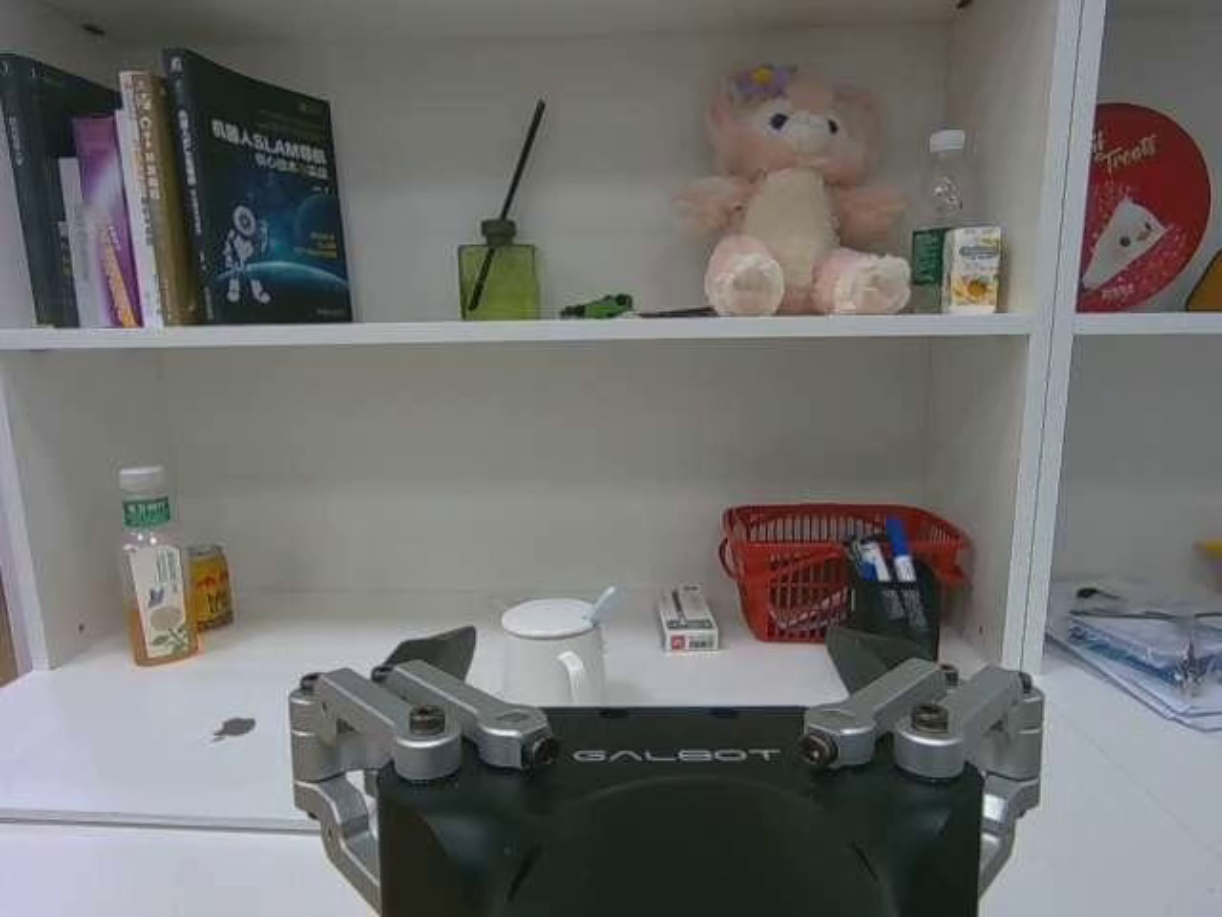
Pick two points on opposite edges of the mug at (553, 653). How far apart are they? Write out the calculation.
Physical size ≈ 8.2 cm
Opposite edges: (505, 653), (602, 653)
Size in pixels = 602 - 505 = 97 px
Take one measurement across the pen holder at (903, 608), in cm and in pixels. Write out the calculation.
Physical size ≈ 7.9 cm
Opposite edges: (849, 605), (941, 611)
Size in pixels = √((941 - 849)² + (611 - 605)²) = 92 px
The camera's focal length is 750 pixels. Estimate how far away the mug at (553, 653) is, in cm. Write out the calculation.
Distance from the camera = focal length · physical size / size in pixels = 750 · 8.2 / 97 = 63.4 cm
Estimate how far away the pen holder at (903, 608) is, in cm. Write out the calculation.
Distance from the camera = focal length · physical size / size in pixels = 750 · 7.9 / 92 = 64.4 cm
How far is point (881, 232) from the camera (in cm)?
78.3
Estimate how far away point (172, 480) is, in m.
0.943
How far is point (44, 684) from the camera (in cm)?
72.9
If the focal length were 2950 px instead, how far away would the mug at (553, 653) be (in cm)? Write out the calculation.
Distance from the camera = focal length · physical size / size in pixels = 2950 · 8.2 / 97 = 249.4 cm
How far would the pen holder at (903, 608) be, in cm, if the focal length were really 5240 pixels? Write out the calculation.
Distance from the camera = focal length · physical size / size in pixels = 5240 · 7.9 / 92 = 450.0 cm
